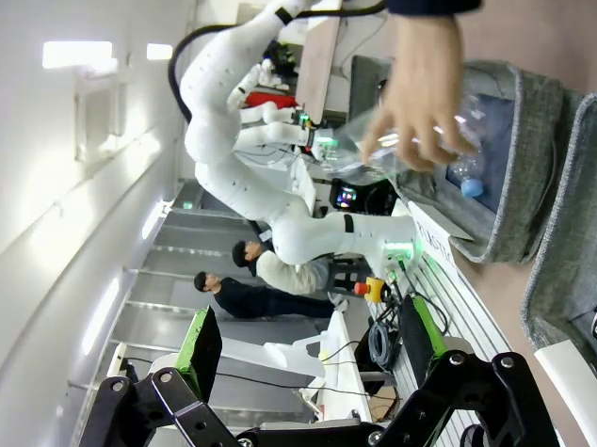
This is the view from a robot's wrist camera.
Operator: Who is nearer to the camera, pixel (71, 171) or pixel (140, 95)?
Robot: Looks like pixel (71, 171).
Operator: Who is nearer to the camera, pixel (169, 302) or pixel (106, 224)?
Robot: Looks like pixel (106, 224).
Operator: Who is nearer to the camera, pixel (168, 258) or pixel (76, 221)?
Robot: Looks like pixel (76, 221).
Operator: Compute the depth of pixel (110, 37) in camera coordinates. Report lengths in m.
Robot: It's roughly 2.34 metres from the lens.
